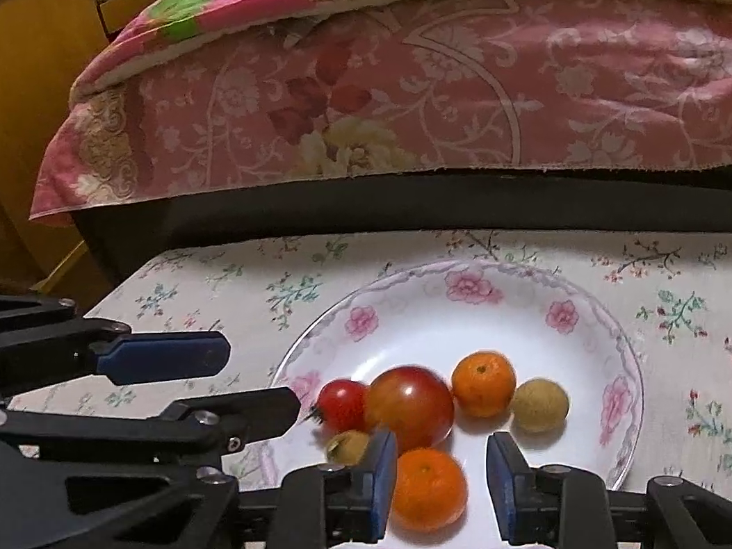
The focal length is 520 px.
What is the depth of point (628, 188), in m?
0.298
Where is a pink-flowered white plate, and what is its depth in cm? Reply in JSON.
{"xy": [435, 313], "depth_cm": 28.9}
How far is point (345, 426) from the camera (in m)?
0.235
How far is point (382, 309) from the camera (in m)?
0.288
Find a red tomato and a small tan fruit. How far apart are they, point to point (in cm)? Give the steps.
Red tomato: at (338, 406), depth ≈ 23.6 cm
Small tan fruit: at (539, 404), depth ≈ 22.2 cm
Difference across the image ≈ 9.1 cm
Depth difference = 23.6 − 22.2 = 1.4 cm
Straight-line distance = √(difference across the image² + depth difference²) = √(9.1² + 1.4²) = 9.2 cm
